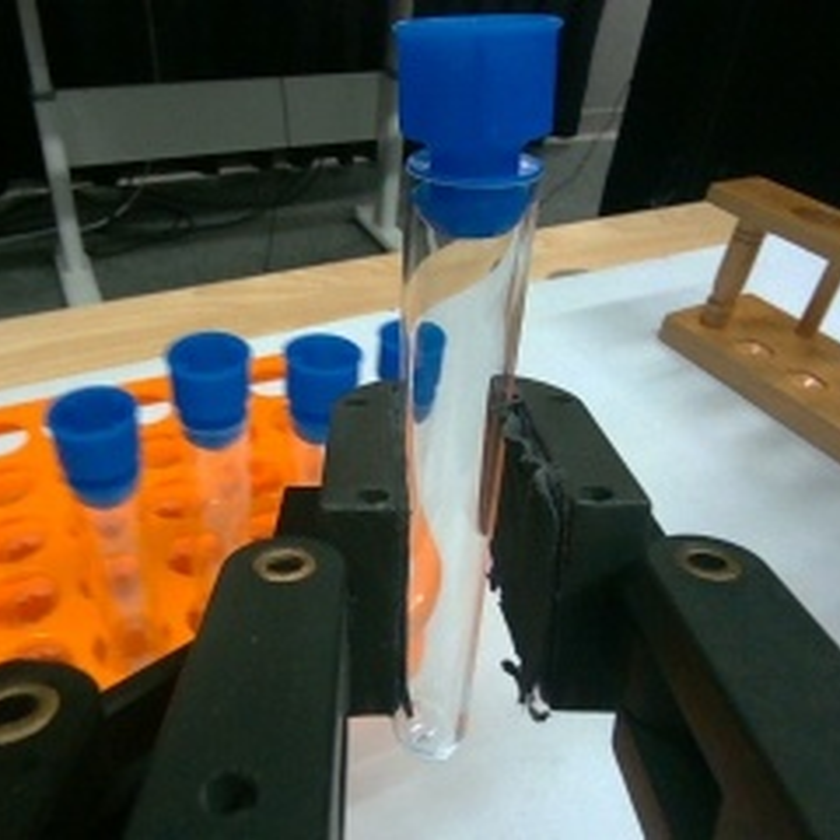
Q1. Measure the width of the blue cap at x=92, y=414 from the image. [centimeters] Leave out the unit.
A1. 1.4

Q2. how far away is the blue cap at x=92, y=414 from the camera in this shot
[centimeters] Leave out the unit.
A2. 13.9

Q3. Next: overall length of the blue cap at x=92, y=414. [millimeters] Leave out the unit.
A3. 22

